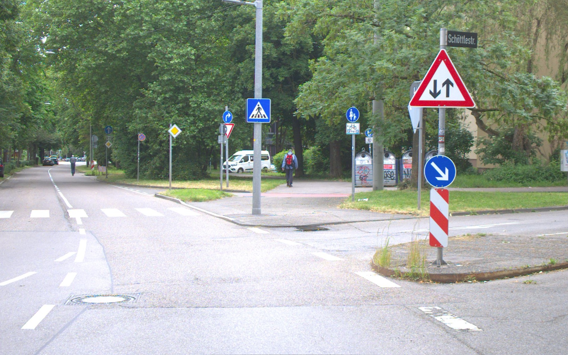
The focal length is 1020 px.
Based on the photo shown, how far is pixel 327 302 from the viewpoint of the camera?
35.8 feet

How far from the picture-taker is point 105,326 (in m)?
9.30

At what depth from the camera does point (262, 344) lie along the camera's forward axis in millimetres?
8472

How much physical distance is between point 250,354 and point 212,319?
1.84 meters

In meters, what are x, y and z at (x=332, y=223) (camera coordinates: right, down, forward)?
(1.12, 1.04, 23.13)

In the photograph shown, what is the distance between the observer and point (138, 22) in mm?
62397

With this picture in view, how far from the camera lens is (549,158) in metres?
54.3

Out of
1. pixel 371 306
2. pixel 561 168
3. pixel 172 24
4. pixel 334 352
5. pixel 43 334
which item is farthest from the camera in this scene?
pixel 172 24

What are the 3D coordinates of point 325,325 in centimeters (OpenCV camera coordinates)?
(38, 136, 940)

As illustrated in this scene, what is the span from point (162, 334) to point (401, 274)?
4.56 m

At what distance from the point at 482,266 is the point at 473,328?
168 inches

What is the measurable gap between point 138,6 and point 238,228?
1571 inches

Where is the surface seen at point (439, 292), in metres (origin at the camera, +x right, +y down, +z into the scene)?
(1.81, 1.34, 11.88)

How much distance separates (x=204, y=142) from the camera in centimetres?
6089

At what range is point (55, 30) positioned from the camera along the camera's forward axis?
65.0 metres

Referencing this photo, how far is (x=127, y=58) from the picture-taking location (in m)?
62.3

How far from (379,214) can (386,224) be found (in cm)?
201

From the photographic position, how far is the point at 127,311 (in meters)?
10.3

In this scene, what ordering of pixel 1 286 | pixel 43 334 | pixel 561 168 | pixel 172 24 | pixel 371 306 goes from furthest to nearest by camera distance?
1. pixel 172 24
2. pixel 561 168
3. pixel 1 286
4. pixel 371 306
5. pixel 43 334

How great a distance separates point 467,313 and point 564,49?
46041mm

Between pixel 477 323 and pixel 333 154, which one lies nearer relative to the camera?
pixel 477 323

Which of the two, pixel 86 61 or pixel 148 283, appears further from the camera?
pixel 86 61

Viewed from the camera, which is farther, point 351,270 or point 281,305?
point 351,270
